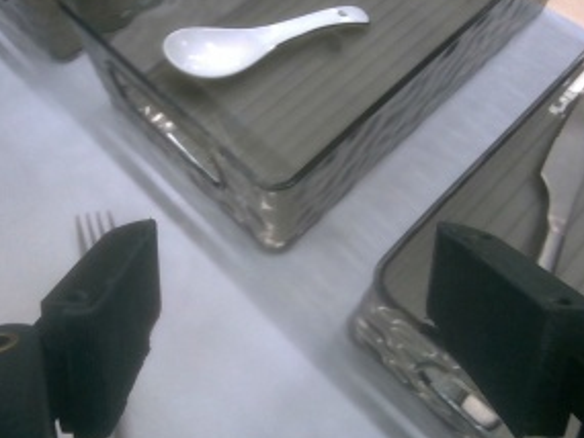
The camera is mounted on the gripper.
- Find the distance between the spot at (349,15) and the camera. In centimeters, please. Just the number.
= 29
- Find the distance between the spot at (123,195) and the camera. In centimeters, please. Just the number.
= 25
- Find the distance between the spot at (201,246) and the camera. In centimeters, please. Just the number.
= 23
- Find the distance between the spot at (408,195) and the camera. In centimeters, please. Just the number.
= 25
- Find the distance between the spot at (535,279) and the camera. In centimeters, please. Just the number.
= 8
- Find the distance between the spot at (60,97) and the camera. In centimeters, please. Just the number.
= 27
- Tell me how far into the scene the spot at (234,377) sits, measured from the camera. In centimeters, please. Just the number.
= 21
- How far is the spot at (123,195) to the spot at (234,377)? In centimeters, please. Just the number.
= 12
